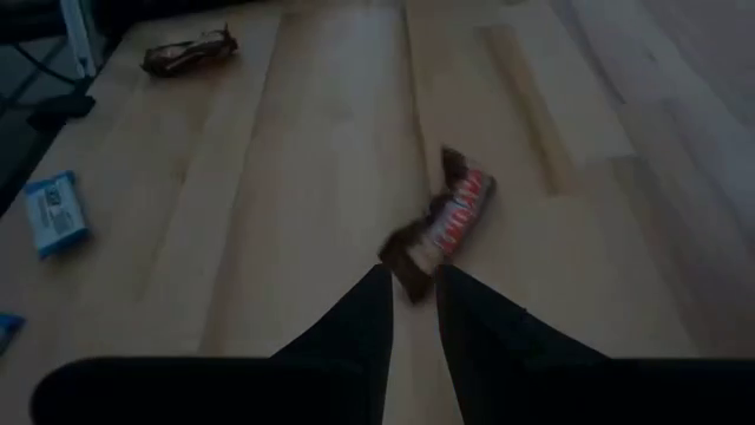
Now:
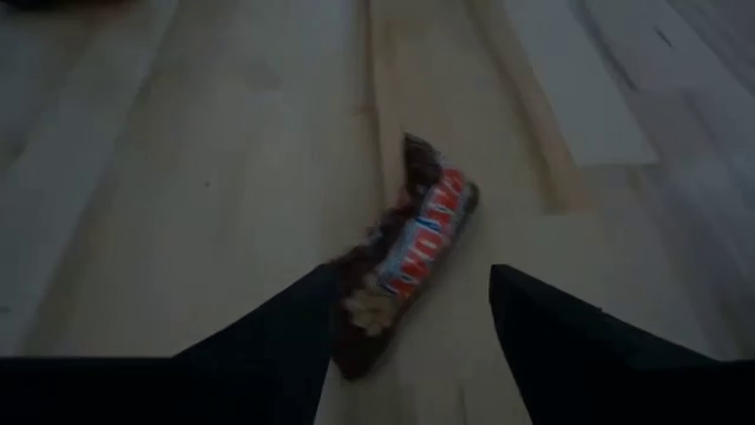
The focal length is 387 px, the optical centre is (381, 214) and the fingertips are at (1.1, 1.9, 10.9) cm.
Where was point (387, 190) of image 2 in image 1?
[432, 183]
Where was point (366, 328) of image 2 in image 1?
[423, 269]
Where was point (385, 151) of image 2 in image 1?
[429, 159]
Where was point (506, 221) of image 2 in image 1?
[517, 202]
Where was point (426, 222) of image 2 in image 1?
[459, 203]
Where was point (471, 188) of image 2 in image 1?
[490, 180]
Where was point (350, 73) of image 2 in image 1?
[400, 104]
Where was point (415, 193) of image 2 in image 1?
[451, 185]
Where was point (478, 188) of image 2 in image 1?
[495, 180]
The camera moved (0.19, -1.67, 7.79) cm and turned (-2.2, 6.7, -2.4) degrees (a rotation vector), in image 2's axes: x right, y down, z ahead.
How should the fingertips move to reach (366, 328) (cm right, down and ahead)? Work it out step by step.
In image 1: (423, 269)
Lens distortion: small
With the camera's turn undone = (423, 269) rotated by (2.2, -6.7, 2.4) degrees = (375, 254)
Parallax in y = 254 - 328 = -74 px
Pixels from centre = 254 - 214 = 40 px
Depth = (focal length * move down - pixels from centre * move ahead) / parallax = (387 * (-1.67) - 40 * 7.79) / (-74) = (-646.29 - 311.6) / (-74) = -957.89 / (-74) = 12.9 cm
Right of the camera = (x - centre x) * depth / focal length = (366 - 381) * 12.9 / 387 = -0.5 cm
Down from the camera = (y - centre y) * depth / focal length = (328 - 214) * 12.9 / 387 = 3.8 cm
From the fingertips = (right, down, depth) - fingertips = (-0.5, 3.8, 12.9) - (1.1, 1.9, 10.9) = (-1.6, 1.9, 2.0) cm
Is that point where the fingertips would close? no
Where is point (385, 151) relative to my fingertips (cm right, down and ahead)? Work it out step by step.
In image 1: (429, 159)
Lens distortion: small
With the camera's turn undone = (429, 159) rotated by (2.2, -6.7, 2.4) degrees = (386, 145)
Parallax in y = 145 - 151 = -6 px, too small to triangulate
Estimated depth: about 19.3 cm
Right of the camera = (x - centre x) * depth / focal length = (385 - 381) * 19.3 / 387 = 0.2 cm
Down from the camera = (y - centre y) * depth / focal length = (151 - 214) * 19.3 / 387 = -3.1 cm
From the fingertips = (right, down, depth) - fingertips = (0.2, -3.1, 19.3) - (1.1, 1.9, 10.9) = (-0.9, -5.0, 8.4) cm
Is that point where the fingertips would close? no
